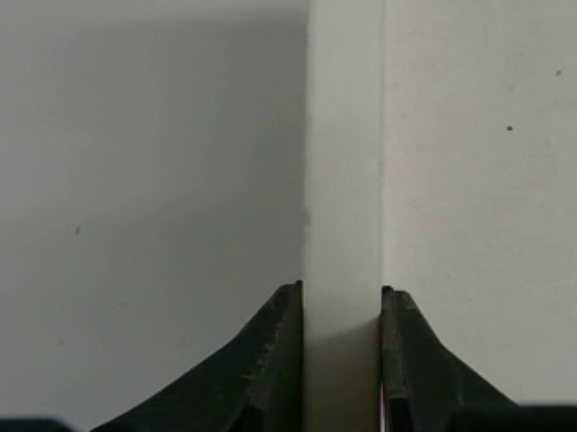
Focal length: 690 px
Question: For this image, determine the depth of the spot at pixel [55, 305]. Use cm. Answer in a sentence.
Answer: From where the picture was taken, the spot at pixel [55, 305] is about 42.1cm away.

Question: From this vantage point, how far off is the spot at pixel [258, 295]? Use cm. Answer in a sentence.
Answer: The spot at pixel [258, 295] appears at a camera distance of 40.7cm.

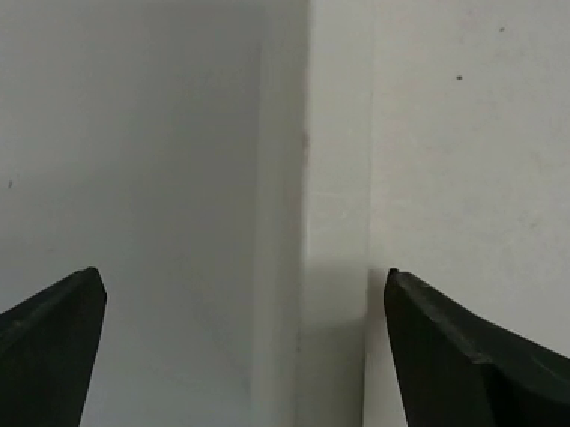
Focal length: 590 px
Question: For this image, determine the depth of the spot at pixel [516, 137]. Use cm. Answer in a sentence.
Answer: From where the picture was taken, the spot at pixel [516, 137] is about 16.2cm away.

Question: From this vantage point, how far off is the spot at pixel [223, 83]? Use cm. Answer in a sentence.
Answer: The spot at pixel [223, 83] appears at a camera distance of 39.2cm.

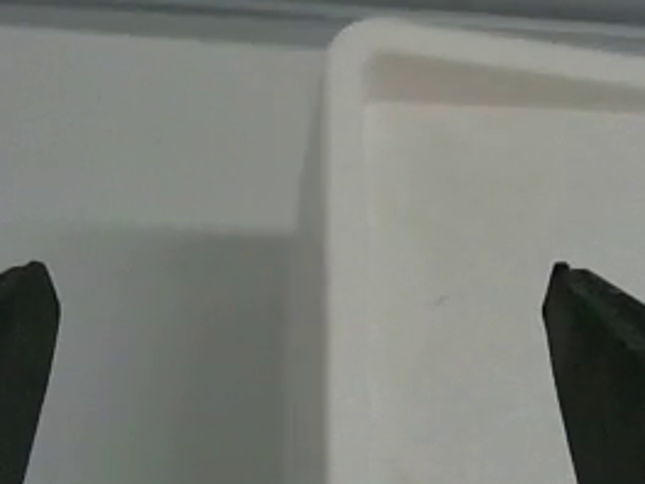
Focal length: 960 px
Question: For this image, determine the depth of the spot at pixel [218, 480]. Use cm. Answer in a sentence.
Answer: From where the picture was taken, the spot at pixel [218, 480] is about 55.1cm away.

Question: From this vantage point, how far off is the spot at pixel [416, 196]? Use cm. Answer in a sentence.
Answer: The spot at pixel [416, 196] appears at a camera distance of 36.4cm.

